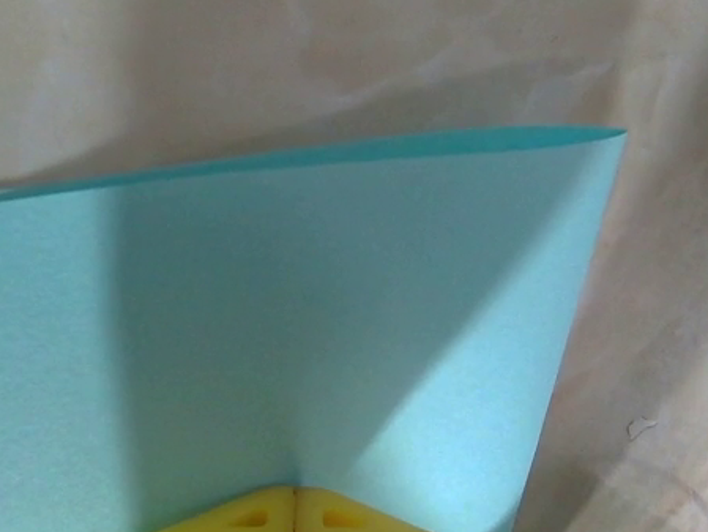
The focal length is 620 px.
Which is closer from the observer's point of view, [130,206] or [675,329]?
[130,206]

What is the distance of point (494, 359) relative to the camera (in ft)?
0.36

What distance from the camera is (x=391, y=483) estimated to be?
0.10 meters

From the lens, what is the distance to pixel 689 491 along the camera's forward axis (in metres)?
0.21

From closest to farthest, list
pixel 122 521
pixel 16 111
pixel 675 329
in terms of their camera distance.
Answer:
pixel 16 111 → pixel 122 521 → pixel 675 329

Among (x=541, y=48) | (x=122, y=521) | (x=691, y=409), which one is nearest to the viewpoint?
(x=122, y=521)

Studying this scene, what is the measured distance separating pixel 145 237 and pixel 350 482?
0.182 feet

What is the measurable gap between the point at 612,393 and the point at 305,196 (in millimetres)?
108

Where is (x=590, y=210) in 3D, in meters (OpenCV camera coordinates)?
(0.041, -0.009, 0.112)

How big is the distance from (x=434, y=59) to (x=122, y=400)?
5.7 centimetres

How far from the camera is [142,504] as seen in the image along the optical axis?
0.243 ft

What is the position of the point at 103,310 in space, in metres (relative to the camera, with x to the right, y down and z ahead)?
(-0.026, 0.005, 0.062)

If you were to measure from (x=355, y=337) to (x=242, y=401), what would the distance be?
0.060 feet

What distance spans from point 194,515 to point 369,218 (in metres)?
0.05

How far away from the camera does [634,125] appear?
11.7 centimetres

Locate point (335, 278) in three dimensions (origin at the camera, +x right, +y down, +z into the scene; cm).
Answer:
(-0.3, 0.2, 8.1)

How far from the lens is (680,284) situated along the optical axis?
15.3 centimetres

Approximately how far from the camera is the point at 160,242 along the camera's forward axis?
0.210 feet

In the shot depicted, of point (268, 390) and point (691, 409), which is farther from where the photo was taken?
point (691, 409)

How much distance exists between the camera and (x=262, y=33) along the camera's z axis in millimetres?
66

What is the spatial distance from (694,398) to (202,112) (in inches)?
6.87

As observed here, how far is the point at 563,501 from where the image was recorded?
15.4cm

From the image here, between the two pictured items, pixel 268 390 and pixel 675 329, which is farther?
pixel 675 329
